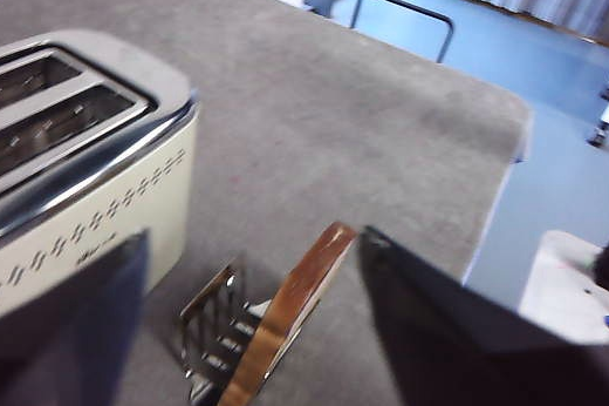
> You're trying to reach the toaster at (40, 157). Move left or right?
left
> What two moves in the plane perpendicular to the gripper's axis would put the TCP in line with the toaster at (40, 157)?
12.1 centimeters to the left; 4.4 centimeters down
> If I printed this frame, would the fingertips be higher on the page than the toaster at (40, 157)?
no
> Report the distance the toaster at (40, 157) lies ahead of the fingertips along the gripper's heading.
16.3 centimeters
